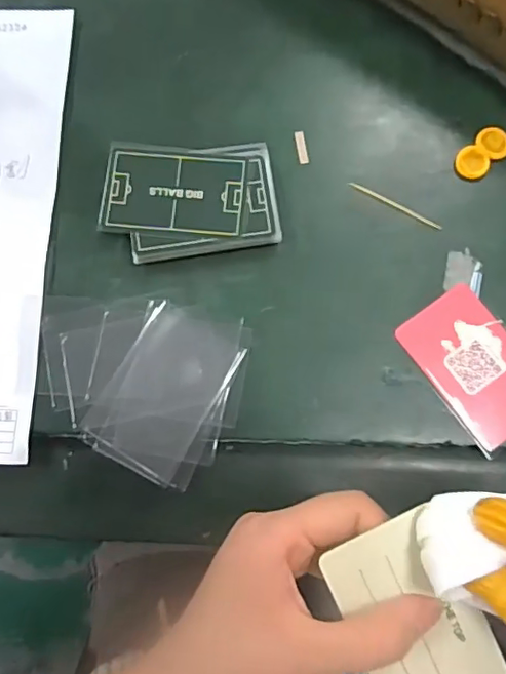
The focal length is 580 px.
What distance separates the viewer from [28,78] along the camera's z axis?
0.37m

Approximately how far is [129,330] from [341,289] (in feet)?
0.42

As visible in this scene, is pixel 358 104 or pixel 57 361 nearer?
pixel 57 361

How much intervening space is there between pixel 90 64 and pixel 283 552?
1.059 feet

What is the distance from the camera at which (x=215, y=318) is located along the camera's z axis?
0.34 meters

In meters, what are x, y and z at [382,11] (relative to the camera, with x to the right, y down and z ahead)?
(0.086, -0.216, 0.384)

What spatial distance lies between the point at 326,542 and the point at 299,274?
0.16 metres

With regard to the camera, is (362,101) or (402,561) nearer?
(402,561)

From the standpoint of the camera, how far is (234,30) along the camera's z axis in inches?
15.13

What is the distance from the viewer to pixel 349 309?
341mm

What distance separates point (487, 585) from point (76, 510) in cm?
22.9

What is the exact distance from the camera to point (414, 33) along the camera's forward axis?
0.38m

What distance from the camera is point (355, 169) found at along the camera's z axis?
359 millimetres

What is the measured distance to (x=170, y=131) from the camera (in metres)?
0.36

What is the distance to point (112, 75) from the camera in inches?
14.63

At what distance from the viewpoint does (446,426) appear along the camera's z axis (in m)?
0.33

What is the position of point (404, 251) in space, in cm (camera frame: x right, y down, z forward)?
(9.2, -5.2, 34.9)

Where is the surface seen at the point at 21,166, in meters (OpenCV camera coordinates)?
(-0.146, -0.107, 0.364)

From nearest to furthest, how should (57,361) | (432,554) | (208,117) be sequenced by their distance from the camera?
(432,554) < (57,361) < (208,117)

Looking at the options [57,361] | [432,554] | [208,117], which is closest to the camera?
[432,554]

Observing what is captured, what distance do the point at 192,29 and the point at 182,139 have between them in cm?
8.2

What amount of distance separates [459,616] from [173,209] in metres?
0.26

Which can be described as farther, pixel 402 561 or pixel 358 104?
pixel 358 104
